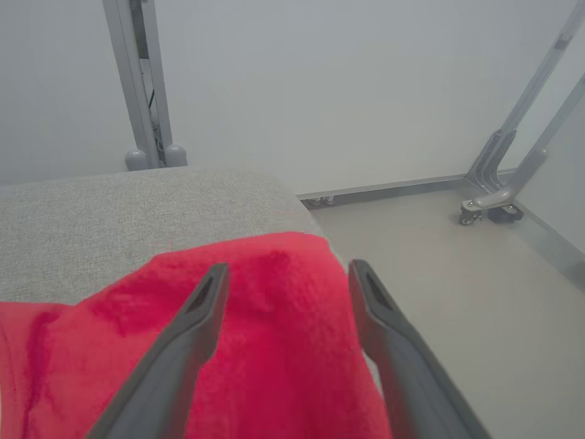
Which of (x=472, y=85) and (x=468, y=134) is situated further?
(x=468, y=134)

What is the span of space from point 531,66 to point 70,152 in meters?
1.097

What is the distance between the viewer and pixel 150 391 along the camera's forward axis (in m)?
0.061

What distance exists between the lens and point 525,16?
2.264 feet

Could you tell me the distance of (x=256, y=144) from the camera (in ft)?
2.210

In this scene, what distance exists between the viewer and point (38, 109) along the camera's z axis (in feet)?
1.524

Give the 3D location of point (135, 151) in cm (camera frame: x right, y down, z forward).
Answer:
(-30.7, -13.3, 57.8)

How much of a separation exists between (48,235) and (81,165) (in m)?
0.407

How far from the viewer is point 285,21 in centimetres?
51.8

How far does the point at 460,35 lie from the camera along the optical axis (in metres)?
0.667

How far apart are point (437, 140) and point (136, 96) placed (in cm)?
78.5

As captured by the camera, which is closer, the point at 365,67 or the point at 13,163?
the point at 13,163

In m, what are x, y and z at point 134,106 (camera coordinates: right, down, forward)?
(-0.282, -0.203, 0.526)

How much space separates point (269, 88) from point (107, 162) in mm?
350

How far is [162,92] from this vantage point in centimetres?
52.6

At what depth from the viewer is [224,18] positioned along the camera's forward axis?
18.94 inches

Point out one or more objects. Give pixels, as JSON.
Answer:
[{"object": "floor", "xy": [473, 293]}, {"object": "garment", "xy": [284, 341]}]

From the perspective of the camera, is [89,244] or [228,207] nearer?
[89,244]
